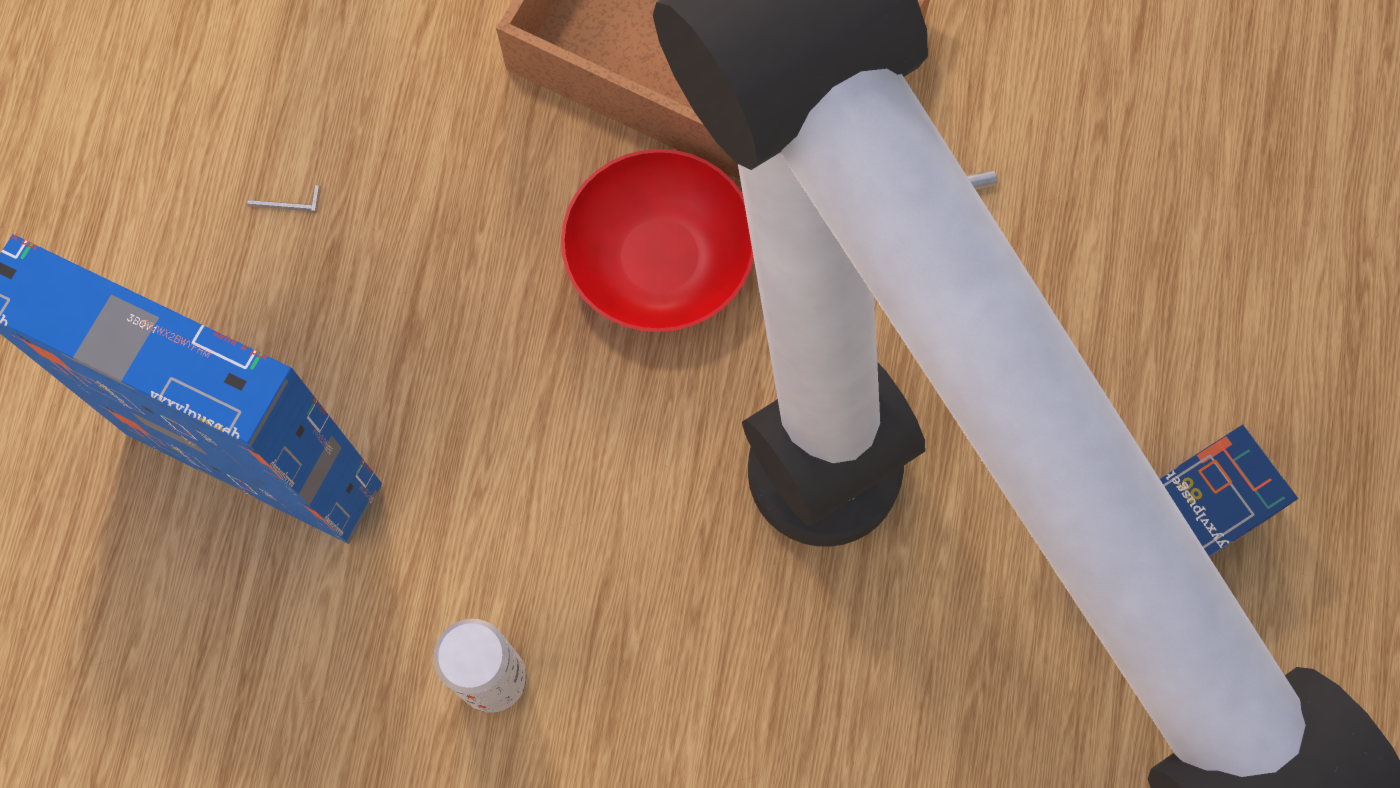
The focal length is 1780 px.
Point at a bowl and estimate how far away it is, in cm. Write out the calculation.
Position in the image: (657, 240)
Endpoints: (640, 151), (670, 330)
Apparent size = √((670 − 640)² + (330 − 151)²) = 181 px
Physical size ≈ 15.1 cm
Depth = focal length × physical size / apparent size = 1780 × 15.1 / 181 = 148.5 cm
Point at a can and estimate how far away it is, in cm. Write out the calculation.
Position in the image: (480, 665)
Endpoints: (454, 692), (506, 640)
Apparent size = √((506 − 454)² + (692 − 640)²) = 74 px
Physical size ≈ 5.0 cm
Depth = focal length × physical size / apparent size = 1780 × 5.0 / 74 = 120.3 cm
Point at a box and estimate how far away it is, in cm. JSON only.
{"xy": [185, 389], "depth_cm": 111.2}
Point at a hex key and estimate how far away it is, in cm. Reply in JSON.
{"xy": [290, 205], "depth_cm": 148.4}
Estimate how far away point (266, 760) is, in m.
1.364
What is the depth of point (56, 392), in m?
1.446
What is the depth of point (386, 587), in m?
1.401
